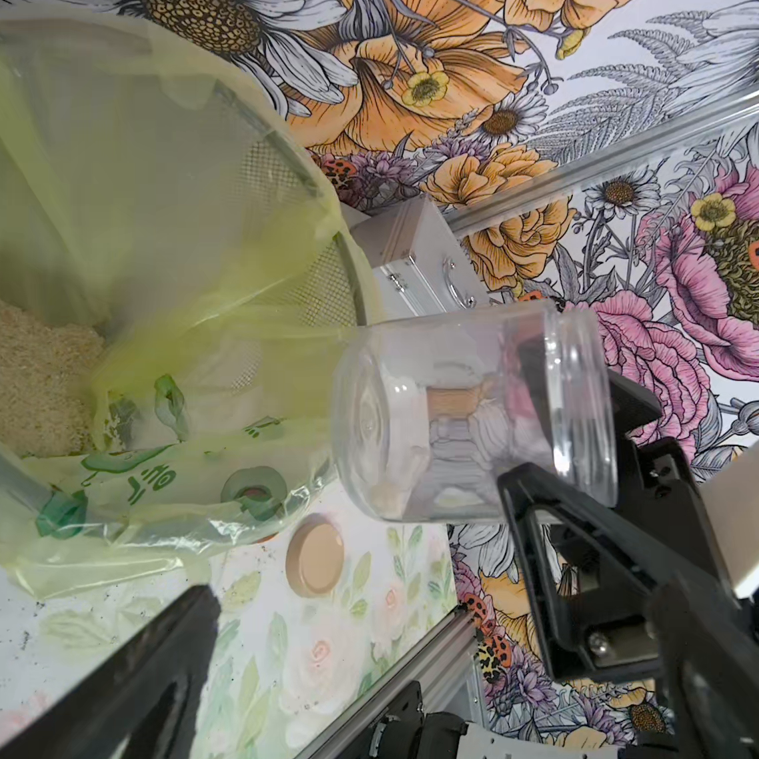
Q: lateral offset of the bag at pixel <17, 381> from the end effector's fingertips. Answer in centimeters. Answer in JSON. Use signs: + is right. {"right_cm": -30.6}
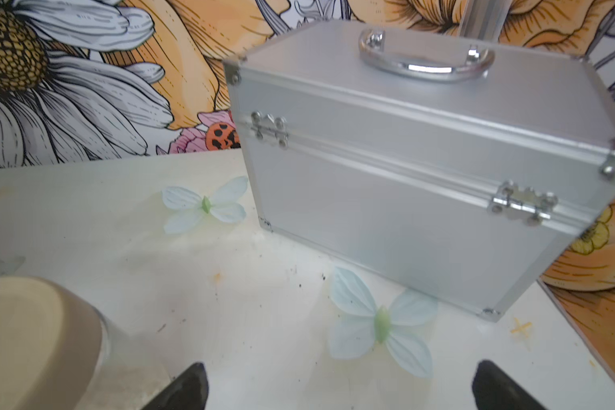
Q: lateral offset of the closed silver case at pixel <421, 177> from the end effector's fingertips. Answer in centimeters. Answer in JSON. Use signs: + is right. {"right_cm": 5.1}
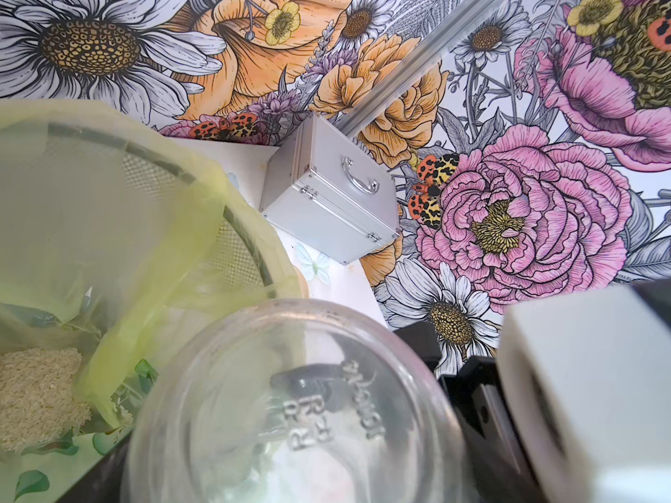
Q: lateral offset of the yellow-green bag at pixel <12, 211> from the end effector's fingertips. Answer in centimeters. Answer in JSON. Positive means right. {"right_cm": -16.6}
